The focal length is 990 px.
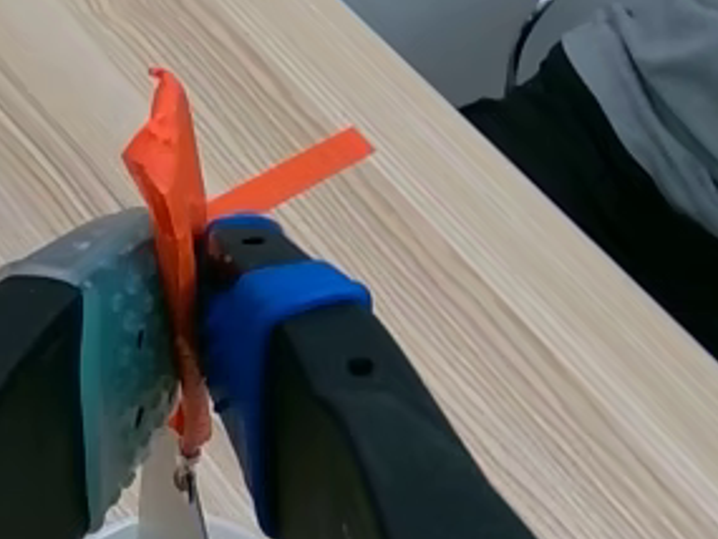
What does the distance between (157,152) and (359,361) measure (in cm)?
4.0

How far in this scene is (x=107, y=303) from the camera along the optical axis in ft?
0.35

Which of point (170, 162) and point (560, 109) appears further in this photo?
point (560, 109)

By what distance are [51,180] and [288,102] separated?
13.8 cm

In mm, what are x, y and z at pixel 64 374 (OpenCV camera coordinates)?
(-29, 10, 97)

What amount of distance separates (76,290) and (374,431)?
0.04m

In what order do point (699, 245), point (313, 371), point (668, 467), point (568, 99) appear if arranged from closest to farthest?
point (313, 371)
point (668, 467)
point (699, 245)
point (568, 99)

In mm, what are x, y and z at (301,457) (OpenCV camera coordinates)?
(-6, 18, 95)

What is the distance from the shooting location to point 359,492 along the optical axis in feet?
0.25

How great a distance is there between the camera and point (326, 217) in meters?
0.50

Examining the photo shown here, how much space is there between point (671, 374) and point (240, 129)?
0.25 meters

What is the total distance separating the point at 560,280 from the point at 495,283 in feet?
0.12

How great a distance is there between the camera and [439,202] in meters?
0.52

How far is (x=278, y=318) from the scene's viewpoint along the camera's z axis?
0.10m

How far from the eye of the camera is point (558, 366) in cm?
48.7

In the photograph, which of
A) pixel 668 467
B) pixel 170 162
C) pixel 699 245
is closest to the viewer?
pixel 170 162

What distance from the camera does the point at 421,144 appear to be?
0.54m

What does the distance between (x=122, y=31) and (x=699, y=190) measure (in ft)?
1.44

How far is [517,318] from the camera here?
1.627 feet

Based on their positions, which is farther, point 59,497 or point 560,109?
point 560,109

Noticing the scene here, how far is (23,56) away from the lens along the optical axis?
49.9 cm

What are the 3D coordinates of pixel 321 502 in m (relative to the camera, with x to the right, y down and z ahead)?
(-0.003, 0.021, 0.088)

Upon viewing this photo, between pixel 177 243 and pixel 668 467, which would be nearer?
pixel 177 243
